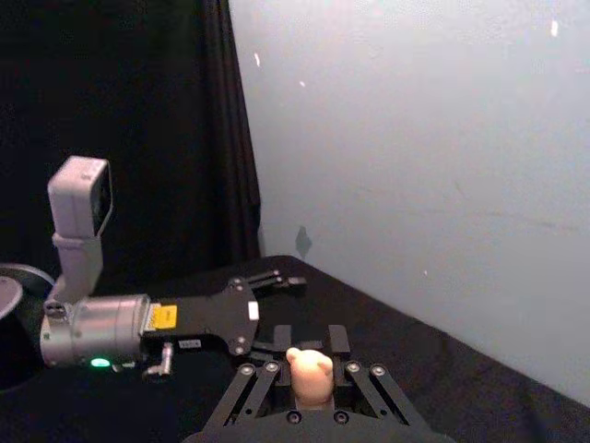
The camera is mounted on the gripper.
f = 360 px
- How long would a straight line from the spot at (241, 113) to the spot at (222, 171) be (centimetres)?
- 15.2 centimeters.
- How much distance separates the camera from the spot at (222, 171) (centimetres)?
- 92.9 centimeters.
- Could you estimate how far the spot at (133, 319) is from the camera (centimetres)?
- 29.8 centimeters.
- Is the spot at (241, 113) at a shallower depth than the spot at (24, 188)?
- No.
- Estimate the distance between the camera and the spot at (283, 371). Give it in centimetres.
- 13.6 centimeters.
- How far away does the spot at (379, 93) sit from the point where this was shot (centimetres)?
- 52.8 centimeters.
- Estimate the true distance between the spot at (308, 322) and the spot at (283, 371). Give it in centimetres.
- 44.3 centimeters.
